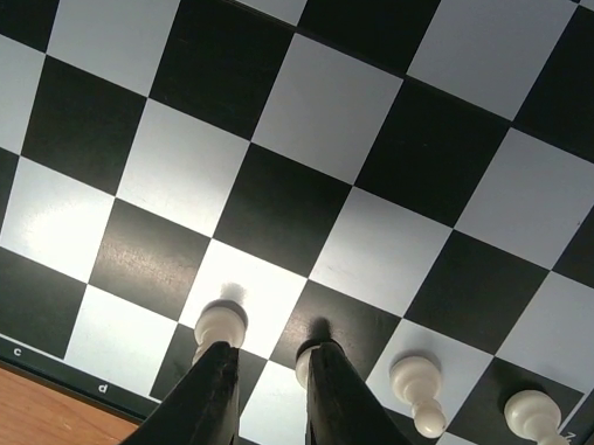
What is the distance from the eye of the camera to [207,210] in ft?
0.45

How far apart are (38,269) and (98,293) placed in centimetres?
2.1

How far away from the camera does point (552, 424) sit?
0.14 meters

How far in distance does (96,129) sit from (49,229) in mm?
37

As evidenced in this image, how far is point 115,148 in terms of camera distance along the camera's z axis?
13.1 cm

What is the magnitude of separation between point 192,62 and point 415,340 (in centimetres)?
10.7

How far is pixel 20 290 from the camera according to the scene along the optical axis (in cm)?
14.7

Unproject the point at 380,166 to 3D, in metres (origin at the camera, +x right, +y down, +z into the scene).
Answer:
(0.023, -0.016, 0.130)

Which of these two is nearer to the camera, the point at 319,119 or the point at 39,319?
the point at 319,119

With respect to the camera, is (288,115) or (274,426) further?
(274,426)

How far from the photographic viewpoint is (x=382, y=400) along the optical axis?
0.502 ft

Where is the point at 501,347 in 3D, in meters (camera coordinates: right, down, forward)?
(0.063, 0.039, 0.146)

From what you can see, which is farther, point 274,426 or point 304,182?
point 274,426

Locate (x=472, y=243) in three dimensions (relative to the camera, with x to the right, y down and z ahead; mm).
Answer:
(51, 6, 136)

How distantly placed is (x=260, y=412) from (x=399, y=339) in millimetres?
54

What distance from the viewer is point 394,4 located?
11.7cm

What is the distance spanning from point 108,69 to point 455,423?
155mm

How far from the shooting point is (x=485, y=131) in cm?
12.6

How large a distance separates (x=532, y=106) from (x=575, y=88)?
1.1 cm

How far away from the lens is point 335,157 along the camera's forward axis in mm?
130

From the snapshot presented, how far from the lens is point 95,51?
123 mm
